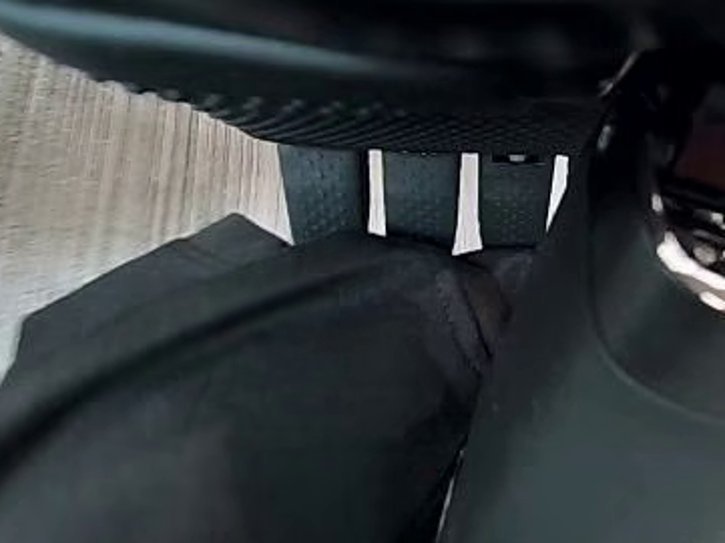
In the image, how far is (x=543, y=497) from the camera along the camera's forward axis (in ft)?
0.24

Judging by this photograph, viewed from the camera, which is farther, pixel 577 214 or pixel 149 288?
pixel 149 288

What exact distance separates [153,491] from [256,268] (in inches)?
1.81

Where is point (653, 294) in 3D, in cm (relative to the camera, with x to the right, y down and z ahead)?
(2.7, 0.2, 5.3)

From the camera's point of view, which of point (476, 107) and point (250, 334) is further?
point (250, 334)

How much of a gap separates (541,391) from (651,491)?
0.055 feet

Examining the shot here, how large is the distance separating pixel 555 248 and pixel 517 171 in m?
0.06

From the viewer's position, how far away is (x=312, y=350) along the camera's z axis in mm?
127

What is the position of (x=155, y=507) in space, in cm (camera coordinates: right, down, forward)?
(-3.5, 4.1, 11.7)

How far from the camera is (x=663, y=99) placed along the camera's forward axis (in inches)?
2.35

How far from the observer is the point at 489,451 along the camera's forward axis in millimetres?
79

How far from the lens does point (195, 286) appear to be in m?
0.14

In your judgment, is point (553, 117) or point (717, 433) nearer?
point (717, 433)

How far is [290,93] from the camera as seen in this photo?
0.212 ft

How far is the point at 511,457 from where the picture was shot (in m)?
0.07

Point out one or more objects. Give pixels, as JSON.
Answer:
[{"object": "black garment", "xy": [165, 481]}]

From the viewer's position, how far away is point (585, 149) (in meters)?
0.07

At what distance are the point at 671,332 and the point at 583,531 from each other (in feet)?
0.11
